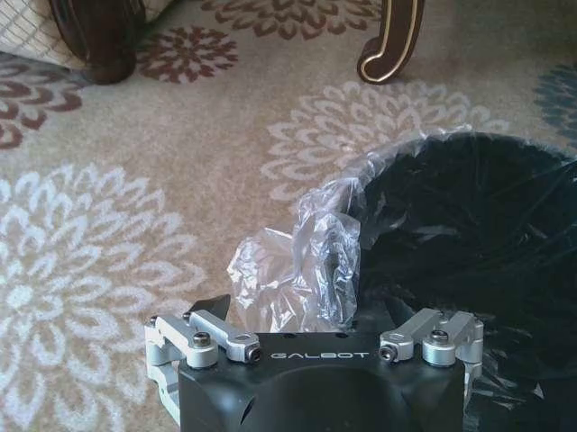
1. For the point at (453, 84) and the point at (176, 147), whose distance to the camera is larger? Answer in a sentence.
Looking at the point at (453, 84) and the point at (176, 147), the one further back is the point at (453, 84).
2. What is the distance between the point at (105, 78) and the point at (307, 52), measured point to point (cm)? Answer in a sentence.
The direct distance between the point at (105, 78) and the point at (307, 52) works out to 39.3 centimeters.
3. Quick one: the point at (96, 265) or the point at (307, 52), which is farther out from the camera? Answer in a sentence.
Of the point at (307, 52) and the point at (96, 265), the camera is farther from the point at (307, 52).
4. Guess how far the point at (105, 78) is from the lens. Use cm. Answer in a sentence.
The distance from the camera to the point at (105, 78) comes out to 64.7 centimeters.
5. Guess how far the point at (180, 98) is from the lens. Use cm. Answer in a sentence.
The camera sees the point at (180, 98) at a depth of 64.2 centimeters.
